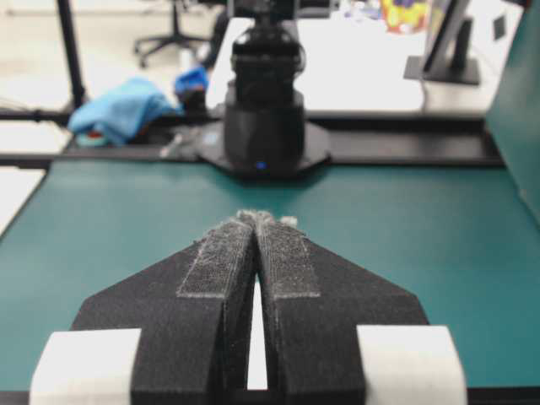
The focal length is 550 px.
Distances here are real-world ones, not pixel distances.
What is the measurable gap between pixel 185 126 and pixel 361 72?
19.94 inches

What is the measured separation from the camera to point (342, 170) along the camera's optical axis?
2.693 feet

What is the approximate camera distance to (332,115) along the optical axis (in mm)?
961

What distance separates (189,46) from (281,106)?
282.0 cm

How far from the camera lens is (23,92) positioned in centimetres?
294.8

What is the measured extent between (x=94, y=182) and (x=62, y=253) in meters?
0.169

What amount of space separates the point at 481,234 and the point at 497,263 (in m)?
0.058

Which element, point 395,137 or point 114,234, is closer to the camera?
point 114,234

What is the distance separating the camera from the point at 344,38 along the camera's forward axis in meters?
1.517

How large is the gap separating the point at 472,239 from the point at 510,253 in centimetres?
4.6

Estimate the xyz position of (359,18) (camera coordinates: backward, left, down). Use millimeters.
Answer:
(-1723, -290, -602)

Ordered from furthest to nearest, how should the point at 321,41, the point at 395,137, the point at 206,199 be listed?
the point at 321,41
the point at 395,137
the point at 206,199

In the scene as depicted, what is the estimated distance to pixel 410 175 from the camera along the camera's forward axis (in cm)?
81.0

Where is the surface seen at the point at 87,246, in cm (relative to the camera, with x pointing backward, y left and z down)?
(-63.6, 20.8, 4.2)

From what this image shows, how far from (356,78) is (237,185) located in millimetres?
571

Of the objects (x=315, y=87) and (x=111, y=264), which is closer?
(x=111, y=264)

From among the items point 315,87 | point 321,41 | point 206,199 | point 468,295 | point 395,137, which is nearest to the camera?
point 468,295

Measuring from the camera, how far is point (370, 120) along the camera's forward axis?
0.948 metres

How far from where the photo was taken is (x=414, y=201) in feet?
2.449

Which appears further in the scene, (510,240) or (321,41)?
(321,41)

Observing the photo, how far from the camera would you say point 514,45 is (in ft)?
2.613

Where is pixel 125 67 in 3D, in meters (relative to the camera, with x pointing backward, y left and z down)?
(-3.220, 0.830, -0.837)

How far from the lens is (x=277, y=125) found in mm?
766
